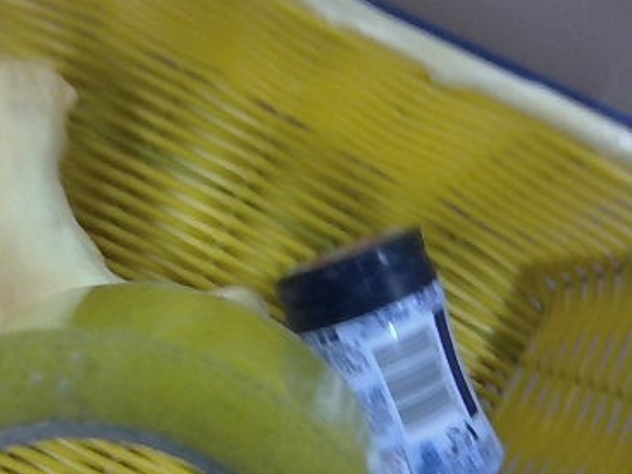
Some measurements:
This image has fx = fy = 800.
Question: Check: pixel x=162, y=397 nearer than 9 inches to camera?
a. Yes b. No
Answer: a.

Question: Estimate the real-world distance between pixel x=179, y=405 and pixel x=486, y=124.
a. 12 inches b. 3 inches c. 5 inches d. 1 inch
Answer: c.

Question: Looking at this photo, what's the depth of pixel x=204, y=259?
a. 3 inches b. 5 inches c. 10 inches
Answer: c.

Question: distance from pixel x=334, y=459 to pixel x=162, y=397? Answer in inches. No need to be exact.
Answer: 1 inch

Question: Estimate the distance between the camera and pixel x=179, y=405.
a. 5 inches b. 2 inches c. 1 inch d. 10 inches
Answer: a.

